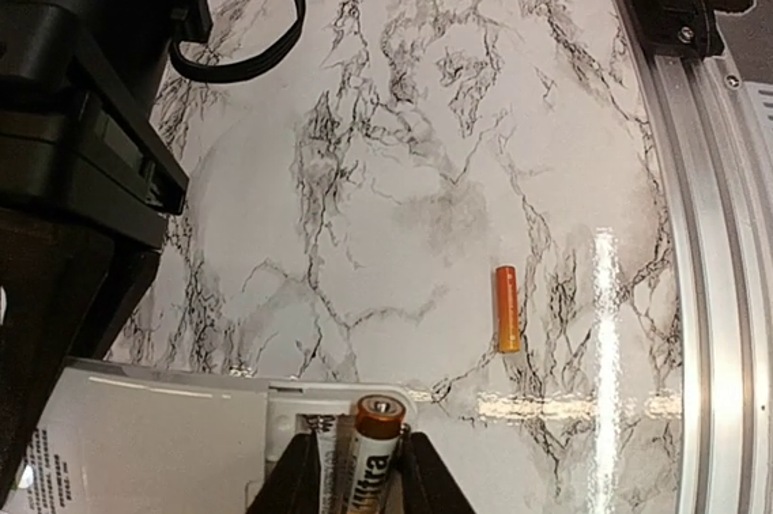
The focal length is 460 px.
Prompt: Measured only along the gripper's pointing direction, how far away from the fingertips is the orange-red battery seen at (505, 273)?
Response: 0.128 m

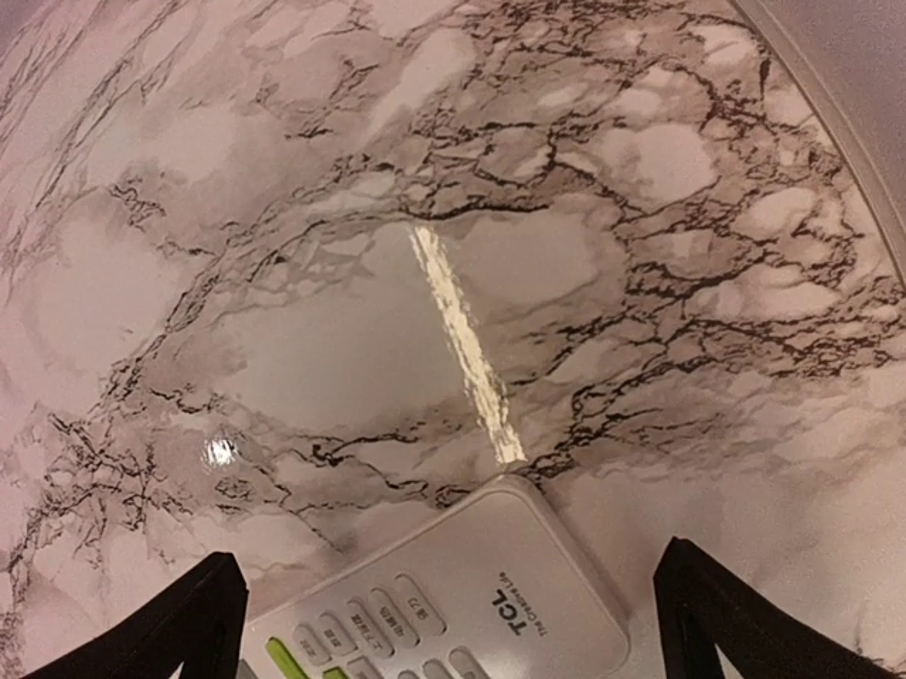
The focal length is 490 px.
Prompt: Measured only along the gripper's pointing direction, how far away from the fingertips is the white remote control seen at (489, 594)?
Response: 0.007 m

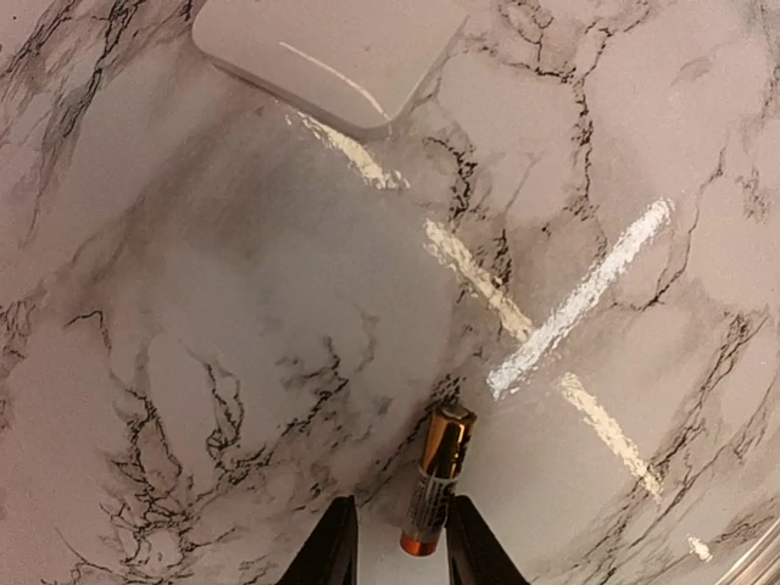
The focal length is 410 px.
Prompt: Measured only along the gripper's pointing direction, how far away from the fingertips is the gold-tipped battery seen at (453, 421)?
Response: 0.008 m

